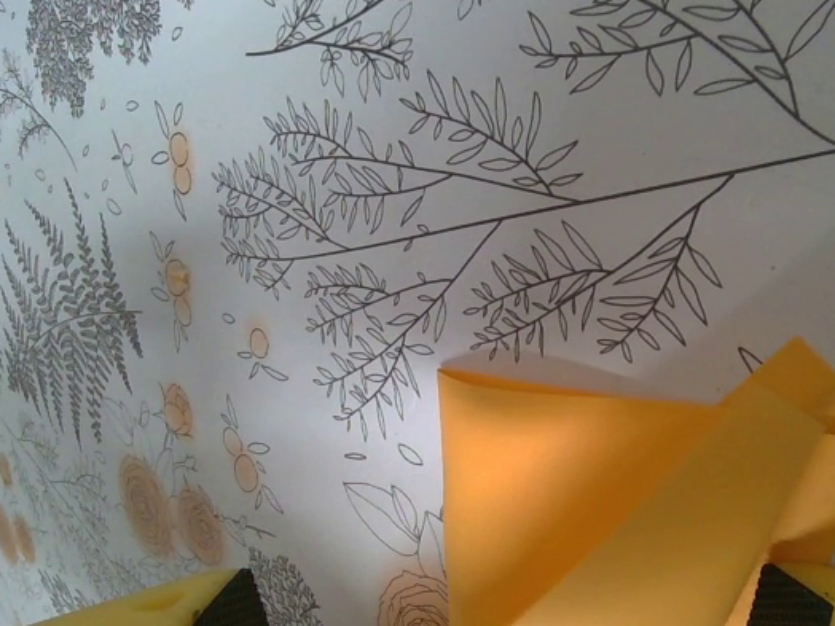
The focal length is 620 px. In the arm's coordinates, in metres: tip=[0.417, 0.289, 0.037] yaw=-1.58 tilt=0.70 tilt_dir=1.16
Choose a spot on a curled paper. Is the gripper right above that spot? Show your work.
Curled paper: pixel (628, 518)
Spot straight below the gripper: (577, 547)
Gap right in the picture ~ 0.015 m
Gap up in the picture ~ 0.013 m
Picture right, in the arm's axes = (cos(yaw), sin(yaw)) = (cos(-1.58), sin(-1.58)) = (-0.009, -1.000)
Picture up, in the arm's axes = (-sin(yaw), cos(yaw)) = (1.000, -0.009)
Move = gap right * picture right + gap up * picture up = 0.015 * (-0.009, -1.000) + 0.013 * (1.000, -0.009) = (0.013, -0.015) m
Goal = tip + move = (0.417, 0.289) + (0.013, -0.015) = (0.430, 0.274) m
Distance to move = sqrt(0.013**2 + (-0.015)**2) = 0.01985 m
Lined up (within 0.02 m)? 0.01985 < 0.02, so yes
